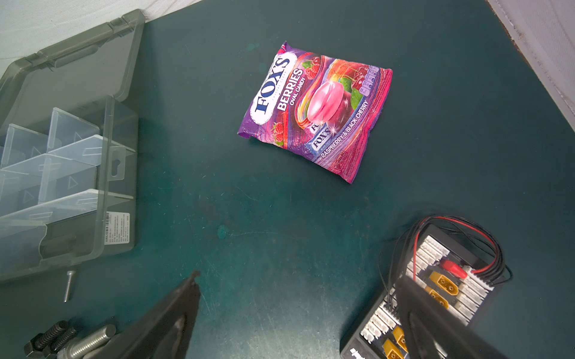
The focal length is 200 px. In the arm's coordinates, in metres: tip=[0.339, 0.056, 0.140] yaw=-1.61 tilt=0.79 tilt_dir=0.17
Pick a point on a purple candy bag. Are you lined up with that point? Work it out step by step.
Purple candy bag: pixel (313, 108)
Going straight down, the gripper lands at: (319, 263)
Error right in the image ≈ 0.003 m
Error up in the image ≈ 0.153 m
Image right, in the arm's axes = (cos(yaw), sin(yaw)) = (cos(-1.61), sin(-1.61)) = (-0.039, -0.999)
Image up, in the arm's axes = (-sin(yaw), cos(yaw)) = (0.999, -0.039)
Move = error right × image right + error up × image up = 0.003 × (-0.039, -0.999) + 0.153 × (0.999, -0.039) = (0.153, -0.009) m
Target = tip + move = (0.339, 0.056) + (0.153, -0.009) = (0.492, 0.047) m
Distance to move = √(0.153² + (-0.009)²) = 0.153 m
Lined up (within 0.02 m)? 0.153 ≥ 0.02, so no
